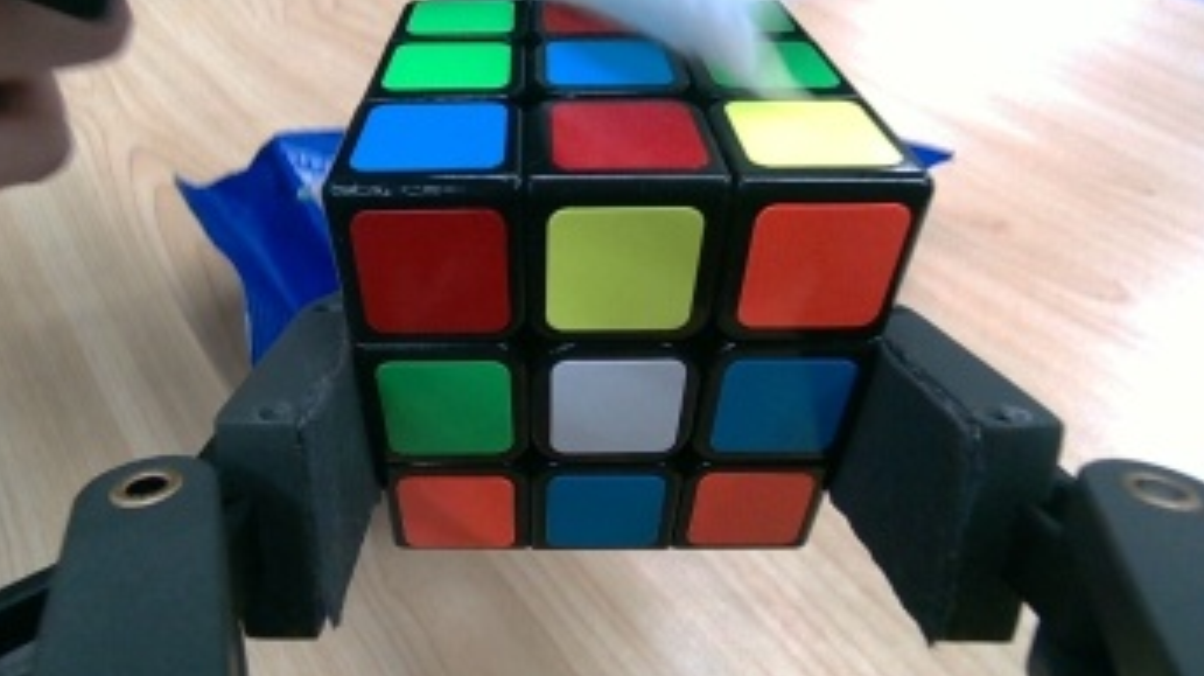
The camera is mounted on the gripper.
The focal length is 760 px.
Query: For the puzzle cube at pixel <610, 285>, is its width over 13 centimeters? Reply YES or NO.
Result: NO
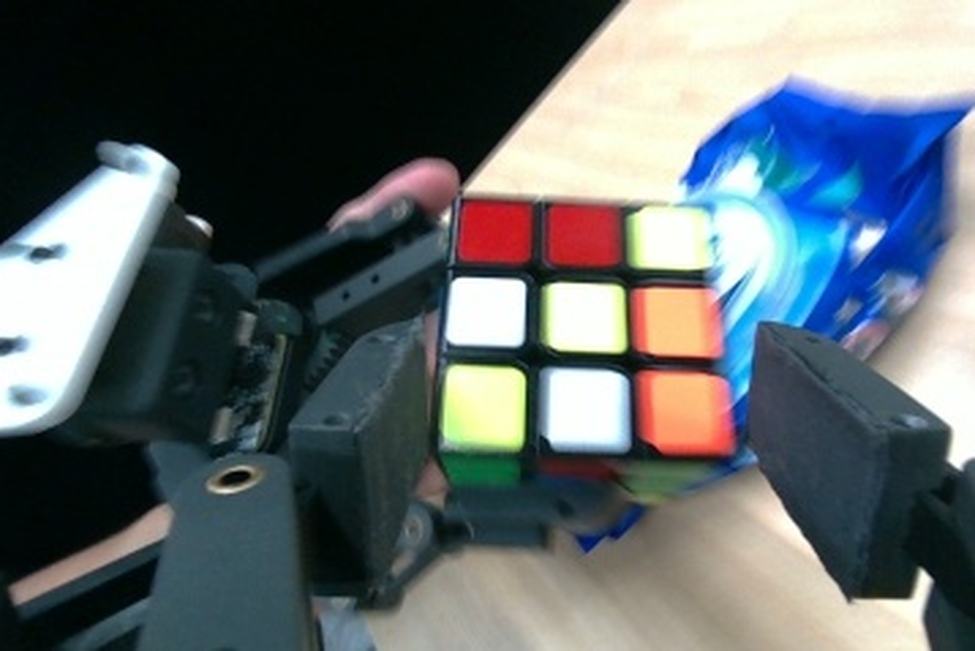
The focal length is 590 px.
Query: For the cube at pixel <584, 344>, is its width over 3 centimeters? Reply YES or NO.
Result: YES
